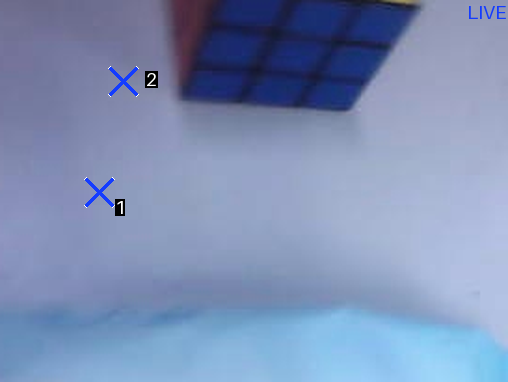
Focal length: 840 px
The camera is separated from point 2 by 26.6 centimeters.
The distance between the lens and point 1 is 24.8 centimeters.
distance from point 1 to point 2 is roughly 3.8 centimeters
